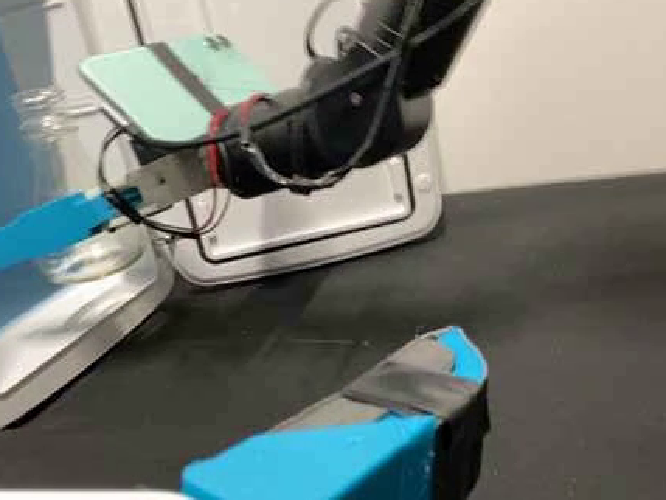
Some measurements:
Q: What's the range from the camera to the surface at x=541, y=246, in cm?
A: 60.6cm
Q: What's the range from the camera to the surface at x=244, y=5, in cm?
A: 59.8cm
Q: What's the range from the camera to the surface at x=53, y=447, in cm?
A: 45.1cm
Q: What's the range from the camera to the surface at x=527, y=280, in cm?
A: 54.7cm
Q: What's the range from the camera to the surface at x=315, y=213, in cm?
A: 66.5cm
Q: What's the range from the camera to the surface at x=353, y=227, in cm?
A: 66.3cm
